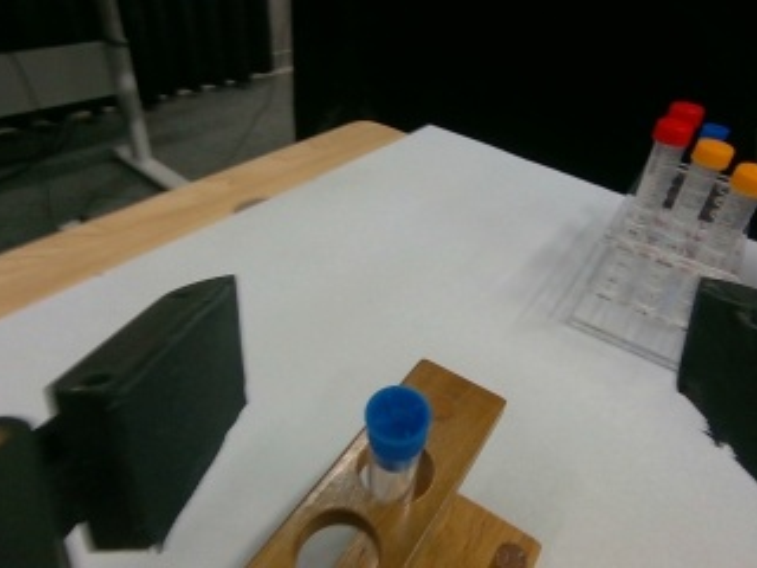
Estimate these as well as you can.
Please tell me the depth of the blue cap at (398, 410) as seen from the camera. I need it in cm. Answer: Close to 12.8 cm.
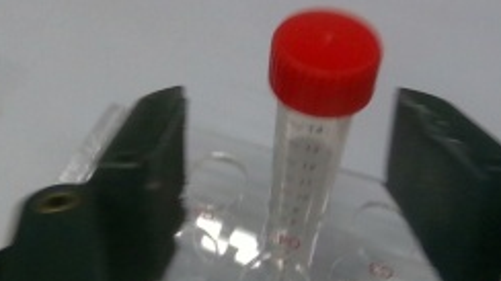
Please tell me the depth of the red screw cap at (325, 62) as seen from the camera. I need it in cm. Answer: Close to 7.9 cm.
